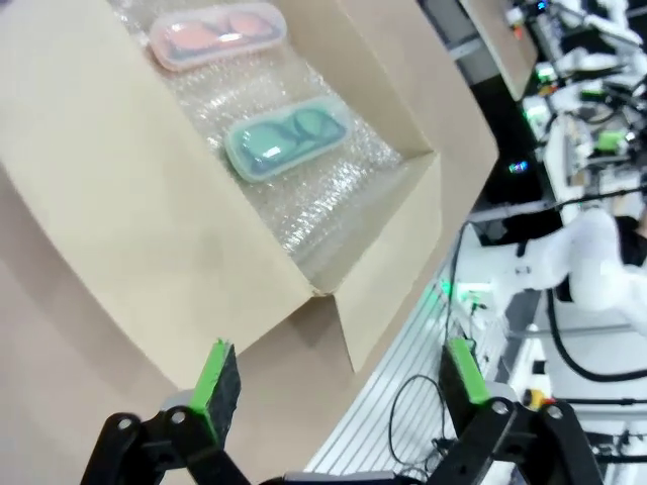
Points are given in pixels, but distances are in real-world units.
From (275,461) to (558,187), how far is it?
2010mm

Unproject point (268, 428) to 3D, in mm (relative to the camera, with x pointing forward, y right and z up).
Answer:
(340, -55, -184)

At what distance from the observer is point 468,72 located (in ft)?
7.157

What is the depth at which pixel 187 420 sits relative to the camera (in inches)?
3.59

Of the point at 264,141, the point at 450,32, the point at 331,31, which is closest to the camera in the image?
the point at 264,141

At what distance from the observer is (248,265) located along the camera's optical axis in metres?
0.253

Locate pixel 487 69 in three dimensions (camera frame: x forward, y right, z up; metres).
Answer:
(2.048, 1.083, 1.175)

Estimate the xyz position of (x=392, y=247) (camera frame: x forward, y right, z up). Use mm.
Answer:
(347, 67, 1)

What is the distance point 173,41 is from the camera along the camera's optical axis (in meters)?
0.295

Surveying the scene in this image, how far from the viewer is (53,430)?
21.2 centimetres

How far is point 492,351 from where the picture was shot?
95.5cm

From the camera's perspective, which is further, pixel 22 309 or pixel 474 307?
pixel 474 307

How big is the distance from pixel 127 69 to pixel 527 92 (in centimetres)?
199.4

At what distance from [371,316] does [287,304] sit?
0.350ft

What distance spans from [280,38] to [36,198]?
0.314 metres

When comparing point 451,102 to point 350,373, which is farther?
point 451,102

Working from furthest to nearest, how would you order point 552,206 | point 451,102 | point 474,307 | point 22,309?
point 552,206 > point 474,307 > point 451,102 > point 22,309

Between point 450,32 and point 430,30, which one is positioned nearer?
point 430,30

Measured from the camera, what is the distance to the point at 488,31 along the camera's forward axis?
1401 mm

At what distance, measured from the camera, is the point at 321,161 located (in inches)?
16.13

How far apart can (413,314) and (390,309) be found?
1.246ft

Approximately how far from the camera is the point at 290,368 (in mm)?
368

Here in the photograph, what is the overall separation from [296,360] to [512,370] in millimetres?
935
